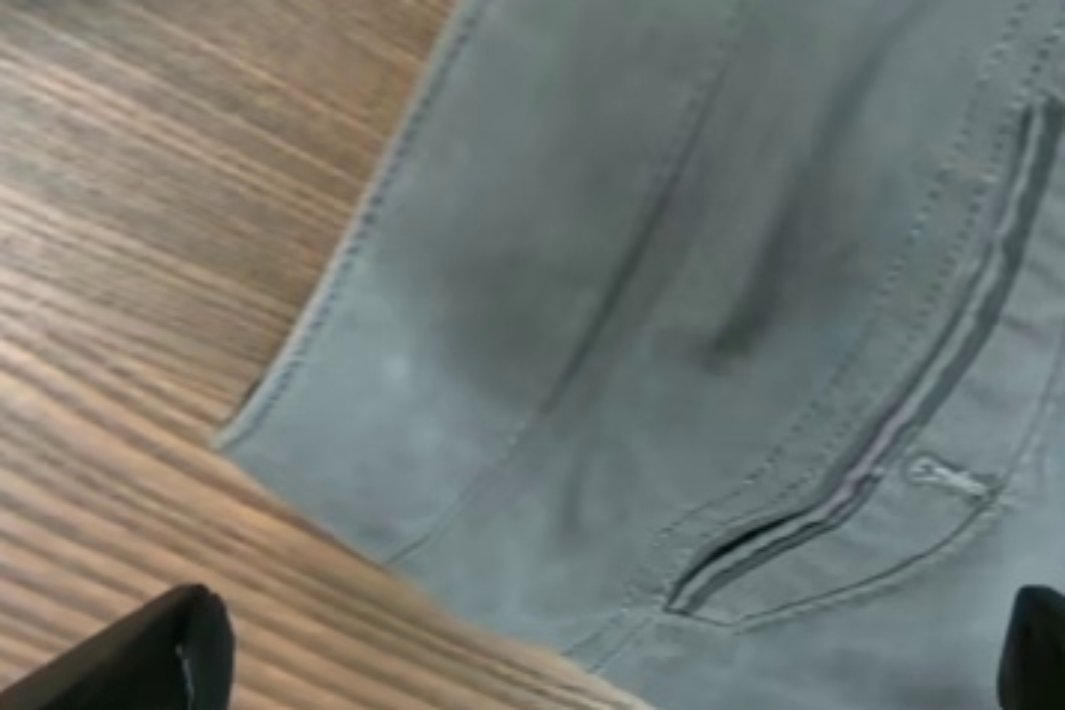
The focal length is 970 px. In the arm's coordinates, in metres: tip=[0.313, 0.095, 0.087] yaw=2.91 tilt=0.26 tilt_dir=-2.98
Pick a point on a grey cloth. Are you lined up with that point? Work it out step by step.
Grey cloth: at (962, 243)
Where the gripper would land: (488, 271)
Error right in the picture ≈ 0.108 m
Error up in the picture ≈ 0.000 m
Picture right, in the arm's axes = (cos(yaw), sin(yaw)) = (cos(2.91), sin(2.91)) = (-0.973, 0.230)
Picture up, in the arm's axes = (-sin(yaw), cos(yaw)) = (-0.230, -0.973)
Move = error right * picture right + error up * picture up = 0.108 * (-0.973, 0.230) + 0.000 * (-0.230, -0.973) = (-0.105, 0.025) m
New position = tip + move = (0.313, 0.095) + (-0.105, 0.025) = (0.208, 0.120) m
Length of the move = sqrt((-0.105)^2 + 0.025^2) = 0.108 m
Lined up (within 0.02 m)? 0.108 >= 0.02, so no
